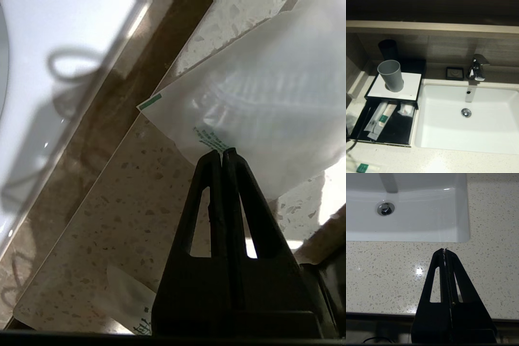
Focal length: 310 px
From where this photo was taken, how far away is the flat translucent white packet near (286, 97)? Report lengths in centimeters. Just the number. Answer: 12.1
Please report the distance between the lens and the spot at (116, 259). Report lengths in centimeters. Just the number. Answer: 17.1
Measure the spot at (98, 243) to the flat translucent white packet near (286, 97), straight line. Report lengths in centimeters. Just the number. Answer: 11.9
For this image, determine the depth of the spot at (80, 226). Report lengths in centimeters. Just the number. Answer: 17.0
